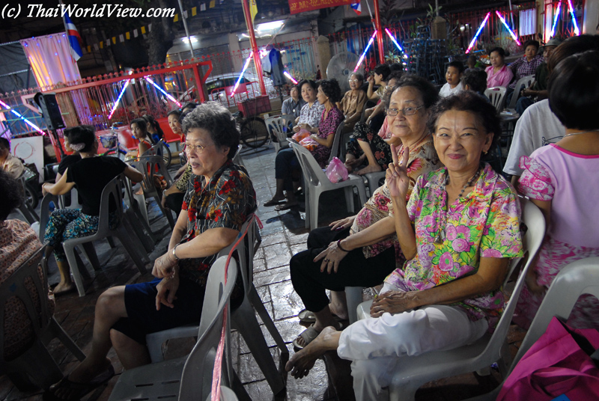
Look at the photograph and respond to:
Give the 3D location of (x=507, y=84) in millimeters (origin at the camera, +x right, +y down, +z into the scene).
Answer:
(3749, -2101, 6590)

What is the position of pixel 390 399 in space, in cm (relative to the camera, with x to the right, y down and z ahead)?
(32, 70, 128)

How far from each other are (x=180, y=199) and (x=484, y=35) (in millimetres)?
15421

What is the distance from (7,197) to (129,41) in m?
17.0

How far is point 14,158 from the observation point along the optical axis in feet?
15.8

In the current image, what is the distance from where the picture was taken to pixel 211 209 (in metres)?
1.80

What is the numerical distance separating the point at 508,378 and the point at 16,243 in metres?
2.30

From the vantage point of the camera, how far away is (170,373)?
148cm

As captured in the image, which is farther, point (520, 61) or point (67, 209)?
point (520, 61)

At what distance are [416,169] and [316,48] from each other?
1517 cm

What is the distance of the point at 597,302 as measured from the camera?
1236 millimetres

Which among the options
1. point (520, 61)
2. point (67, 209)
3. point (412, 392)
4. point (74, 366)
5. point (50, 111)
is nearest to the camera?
point (412, 392)

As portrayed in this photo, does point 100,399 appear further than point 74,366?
No

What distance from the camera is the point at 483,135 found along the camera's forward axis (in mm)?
1446

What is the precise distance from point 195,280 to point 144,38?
1763 cm

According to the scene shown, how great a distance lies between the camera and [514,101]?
20.1 ft

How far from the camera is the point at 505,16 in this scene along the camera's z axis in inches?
565

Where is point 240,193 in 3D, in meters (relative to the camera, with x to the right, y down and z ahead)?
(-0.29, -0.04, 1.81)

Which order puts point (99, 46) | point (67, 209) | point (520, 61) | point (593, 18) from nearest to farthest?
point (67, 209), point (520, 61), point (593, 18), point (99, 46)

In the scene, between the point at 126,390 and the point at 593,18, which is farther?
the point at 593,18

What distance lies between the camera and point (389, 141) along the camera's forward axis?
2395 millimetres

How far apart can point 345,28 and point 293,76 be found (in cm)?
595

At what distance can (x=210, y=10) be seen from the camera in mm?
18031
